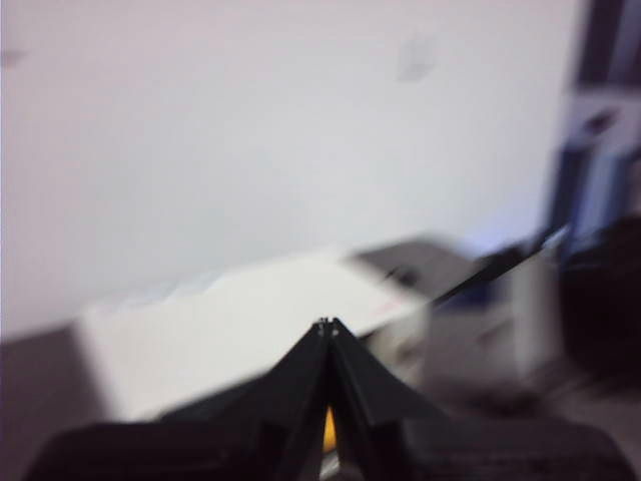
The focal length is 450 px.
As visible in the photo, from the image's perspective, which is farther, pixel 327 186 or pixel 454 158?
pixel 454 158

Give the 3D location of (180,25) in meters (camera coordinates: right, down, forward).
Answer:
(-0.234, -0.343, 0.727)

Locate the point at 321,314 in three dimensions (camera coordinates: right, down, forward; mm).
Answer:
(-9, 87, 541)

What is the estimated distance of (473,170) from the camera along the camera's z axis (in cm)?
136.4

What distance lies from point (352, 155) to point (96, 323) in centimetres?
69.8

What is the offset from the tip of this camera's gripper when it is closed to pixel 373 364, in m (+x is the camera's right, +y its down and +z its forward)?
(0.009, -0.003, -0.023)

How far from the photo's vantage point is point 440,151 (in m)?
1.24

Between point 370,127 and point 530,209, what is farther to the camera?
point 530,209

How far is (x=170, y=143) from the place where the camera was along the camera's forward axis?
786 mm

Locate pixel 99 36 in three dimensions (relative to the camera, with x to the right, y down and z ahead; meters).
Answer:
(-0.335, -0.300, 0.669)

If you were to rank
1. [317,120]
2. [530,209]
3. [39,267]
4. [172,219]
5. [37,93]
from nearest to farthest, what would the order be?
[37,93], [39,267], [172,219], [317,120], [530,209]

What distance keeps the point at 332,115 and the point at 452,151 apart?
45.1 cm

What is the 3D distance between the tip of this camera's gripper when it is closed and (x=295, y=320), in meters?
0.41

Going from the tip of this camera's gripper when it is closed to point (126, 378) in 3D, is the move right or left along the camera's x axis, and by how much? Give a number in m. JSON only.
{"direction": "left", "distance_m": 0.185}

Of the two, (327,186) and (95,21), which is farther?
(327,186)

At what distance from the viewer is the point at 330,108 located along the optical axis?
3.152 feet

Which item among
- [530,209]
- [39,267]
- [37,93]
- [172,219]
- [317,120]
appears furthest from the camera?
[530,209]

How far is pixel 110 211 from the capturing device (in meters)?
0.77

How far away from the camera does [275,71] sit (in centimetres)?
85.3

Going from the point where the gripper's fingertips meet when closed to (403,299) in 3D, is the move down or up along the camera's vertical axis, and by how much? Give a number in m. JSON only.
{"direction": "down", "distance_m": 0.044}

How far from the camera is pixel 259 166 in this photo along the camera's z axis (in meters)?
0.91

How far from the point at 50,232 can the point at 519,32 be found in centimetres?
123.3

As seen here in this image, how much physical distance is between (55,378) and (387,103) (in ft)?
2.76

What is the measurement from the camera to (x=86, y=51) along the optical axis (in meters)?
0.67

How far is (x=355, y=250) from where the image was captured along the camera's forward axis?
1.18 metres

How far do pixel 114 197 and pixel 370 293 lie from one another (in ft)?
1.54
